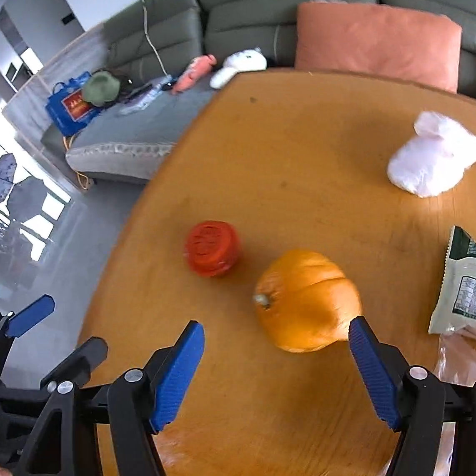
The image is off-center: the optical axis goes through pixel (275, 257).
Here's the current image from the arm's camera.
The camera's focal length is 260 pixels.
- Along the camera axes (x right, y down, z forward), how far is the red lid from the camera in each direction? Give signed values in centimeters.
= [-4.4, -1.0, 17.6]
